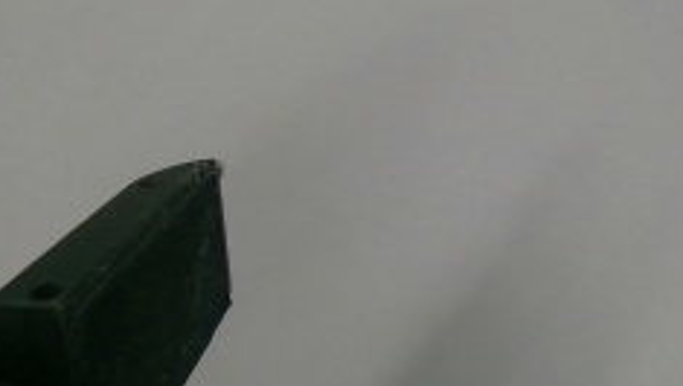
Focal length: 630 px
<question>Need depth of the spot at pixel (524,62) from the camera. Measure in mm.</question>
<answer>Looks like 203 mm.</answer>
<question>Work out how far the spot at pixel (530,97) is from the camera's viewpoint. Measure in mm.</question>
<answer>Approximately 195 mm.</answer>
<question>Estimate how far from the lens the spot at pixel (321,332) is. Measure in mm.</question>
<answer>Looks like 170 mm.</answer>
